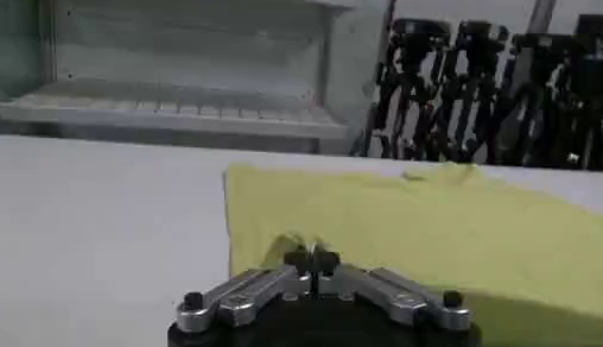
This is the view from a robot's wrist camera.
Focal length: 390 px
The spot at (179, 111) has a depth from the camera of 1066 millimeters.
The spot at (268, 185) appears at a camera distance of 511 millimeters.
The real-world distance between the spot at (179, 111) and the spot at (256, 117) is approximately 218 millimeters.
